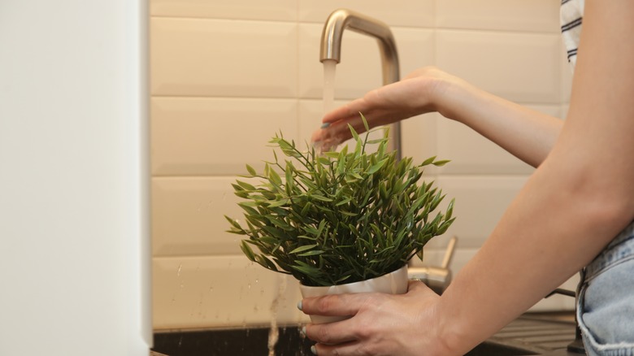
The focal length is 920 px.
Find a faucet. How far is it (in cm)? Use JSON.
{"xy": [384, 48], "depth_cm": 131.8}
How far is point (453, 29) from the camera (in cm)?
145.9
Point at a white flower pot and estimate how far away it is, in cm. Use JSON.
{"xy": [362, 286], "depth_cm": 83.3}
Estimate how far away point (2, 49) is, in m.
0.596
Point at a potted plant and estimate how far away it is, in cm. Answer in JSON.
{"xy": [339, 214], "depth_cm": 81.6}
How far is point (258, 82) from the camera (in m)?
1.369
